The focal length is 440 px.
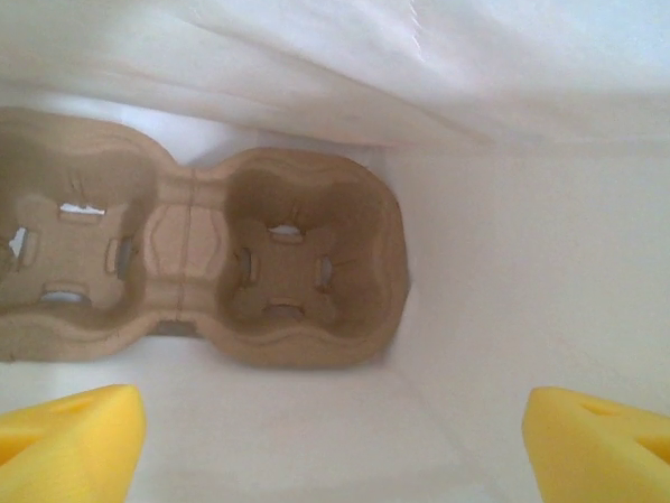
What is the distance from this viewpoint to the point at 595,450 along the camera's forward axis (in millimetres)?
71

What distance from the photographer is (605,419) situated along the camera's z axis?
7.7cm

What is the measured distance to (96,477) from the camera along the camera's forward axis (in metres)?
0.077

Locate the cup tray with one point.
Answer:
[298, 259]

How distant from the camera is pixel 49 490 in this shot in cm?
6.5

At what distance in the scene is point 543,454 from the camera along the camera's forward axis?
87 millimetres

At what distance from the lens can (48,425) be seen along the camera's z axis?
0.240 feet

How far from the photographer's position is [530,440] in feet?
0.303
